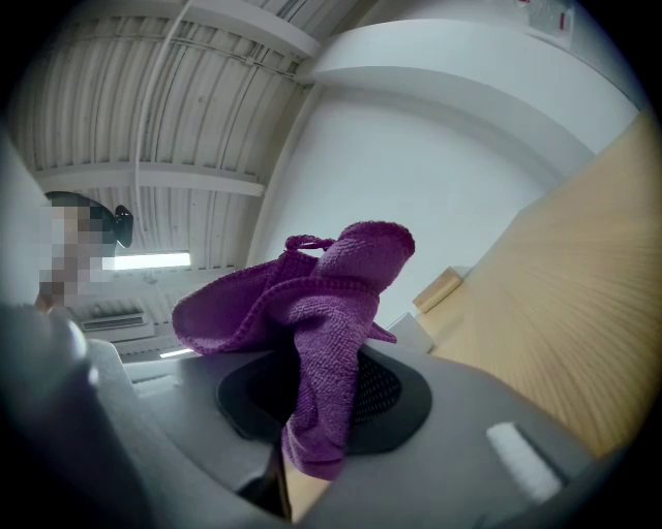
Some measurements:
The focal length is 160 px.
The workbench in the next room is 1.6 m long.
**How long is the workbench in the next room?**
The workbench in the next room is 1.6 m long.

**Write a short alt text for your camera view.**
Purple fabric in front of a gripper

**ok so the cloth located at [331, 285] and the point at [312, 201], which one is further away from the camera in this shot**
the point at [312, 201]

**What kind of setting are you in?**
Indoor room with a white ribbed ceiling

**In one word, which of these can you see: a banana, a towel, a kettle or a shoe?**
Towel

